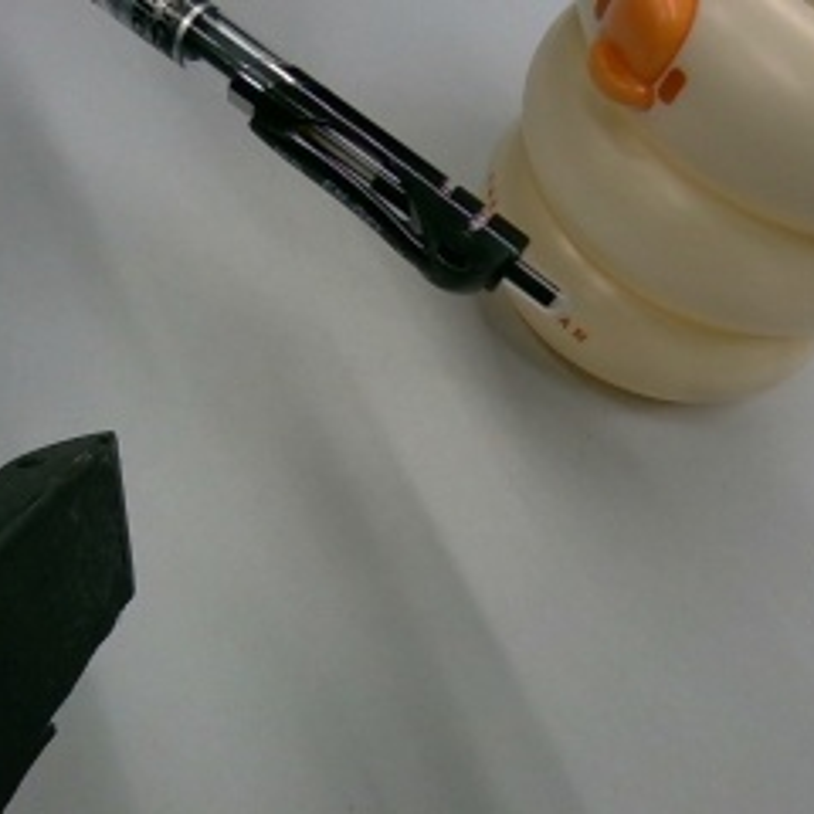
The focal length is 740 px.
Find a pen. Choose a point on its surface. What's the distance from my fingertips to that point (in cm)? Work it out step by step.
Where the fingertips would meet: at (466, 463), depth ≈ 11.2 cm
Pen: at (449, 232), depth ≈ 11.8 cm
Ahead = object depth - fingertip depth = 11.8 - 11.2 = 0.6 cm
Right of the fingertips ≈ -0.2 cm
Down from the fingertips ≈ -3.6 cm
Distance = √(ahead² + right² + down²) = √(0.6² + (-0.2)² + (-3.6)²) = 3.7 cm
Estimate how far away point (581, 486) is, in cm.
18.1
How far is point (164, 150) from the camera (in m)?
0.202
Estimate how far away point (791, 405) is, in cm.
21.0
